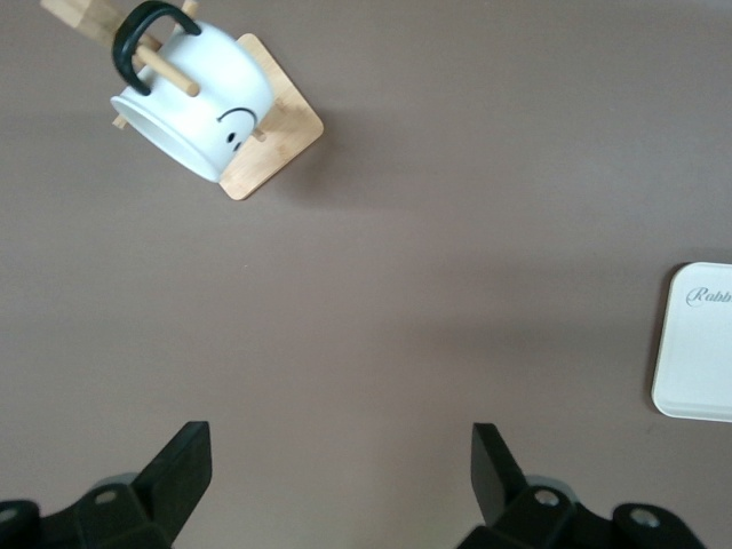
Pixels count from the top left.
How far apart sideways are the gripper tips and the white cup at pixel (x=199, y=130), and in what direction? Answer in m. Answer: left by 0.113
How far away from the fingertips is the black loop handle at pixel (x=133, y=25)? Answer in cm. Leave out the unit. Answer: 29.4
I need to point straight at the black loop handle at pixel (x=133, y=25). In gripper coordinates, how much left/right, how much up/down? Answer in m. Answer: left by 0.143; up by 0.215
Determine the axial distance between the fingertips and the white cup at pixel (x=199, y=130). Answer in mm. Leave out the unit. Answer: 169
